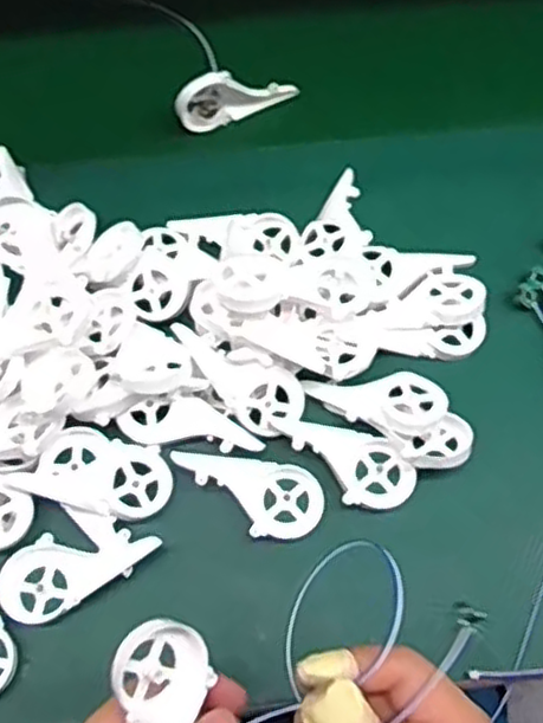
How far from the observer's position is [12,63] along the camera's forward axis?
631 mm

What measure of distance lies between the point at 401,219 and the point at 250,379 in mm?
178

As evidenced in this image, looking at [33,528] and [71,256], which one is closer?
[33,528]

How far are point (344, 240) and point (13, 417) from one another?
9.76 inches

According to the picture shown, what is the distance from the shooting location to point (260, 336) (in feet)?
1.62

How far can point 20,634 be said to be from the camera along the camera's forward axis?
452 mm

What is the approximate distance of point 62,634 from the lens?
458 millimetres

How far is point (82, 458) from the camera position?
484 millimetres

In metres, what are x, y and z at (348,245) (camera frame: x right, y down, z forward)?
(0.053, -0.079, 0.545)

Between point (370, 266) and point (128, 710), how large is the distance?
0.32m

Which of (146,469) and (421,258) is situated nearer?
(146,469)

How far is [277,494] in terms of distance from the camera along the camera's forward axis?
0.49m

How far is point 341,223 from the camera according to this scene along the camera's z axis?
1.815ft

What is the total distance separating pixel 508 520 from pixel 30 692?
0.30 m

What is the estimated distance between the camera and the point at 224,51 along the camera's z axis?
633 millimetres

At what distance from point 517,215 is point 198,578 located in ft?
1.11

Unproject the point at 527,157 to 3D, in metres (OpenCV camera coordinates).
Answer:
(0.189, -0.150, 0.588)

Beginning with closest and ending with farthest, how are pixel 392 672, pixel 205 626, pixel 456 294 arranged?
pixel 392 672 → pixel 205 626 → pixel 456 294

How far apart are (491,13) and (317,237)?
0.842 feet

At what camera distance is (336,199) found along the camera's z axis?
579mm

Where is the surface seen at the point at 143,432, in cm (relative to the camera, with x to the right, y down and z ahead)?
(-8.0, 4.4, 49.3)

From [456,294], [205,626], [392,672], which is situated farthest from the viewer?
[456,294]

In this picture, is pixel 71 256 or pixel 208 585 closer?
pixel 208 585
